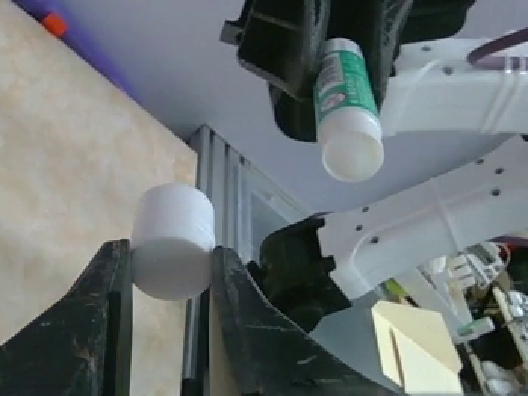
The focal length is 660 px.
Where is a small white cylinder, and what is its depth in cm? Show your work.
Position in the image: (351, 142)
Opposite edges: (317, 114), (376, 106)
Size in pixels = √((376 − 317)² + (114 − 106)²) = 60 px
Physical size ≈ 1.8 cm
Distance = focal length × physical size / size in pixels = 660 × 1.8 / 60 = 19.8 cm
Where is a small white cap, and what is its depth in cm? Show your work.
Position in the image: (173, 233)
Opposite edges: (172, 185), (172, 300)
Size in pixels = 300 − 185 = 115 px
Physical size ≈ 2.7 cm
Distance = focal length × physical size / size in pixels = 660 × 2.7 / 115 = 15.5 cm
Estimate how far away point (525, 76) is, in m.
0.438
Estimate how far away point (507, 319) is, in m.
3.019
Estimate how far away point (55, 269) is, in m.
0.554
